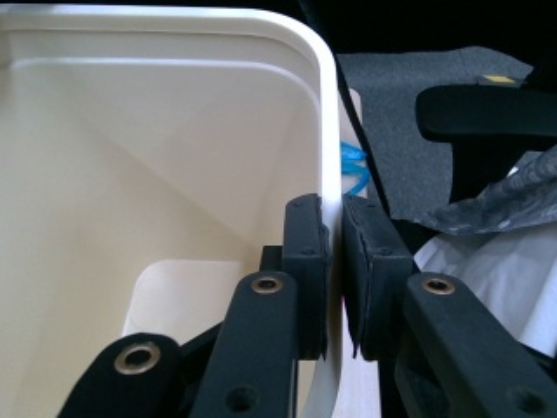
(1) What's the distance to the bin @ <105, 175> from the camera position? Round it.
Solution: 24cm
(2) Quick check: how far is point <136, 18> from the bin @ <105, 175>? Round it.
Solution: 11cm
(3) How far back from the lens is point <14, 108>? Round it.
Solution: 19cm
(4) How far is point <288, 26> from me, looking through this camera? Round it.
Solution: 15cm
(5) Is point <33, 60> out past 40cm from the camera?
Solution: no
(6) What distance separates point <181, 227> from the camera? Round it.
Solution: 30cm
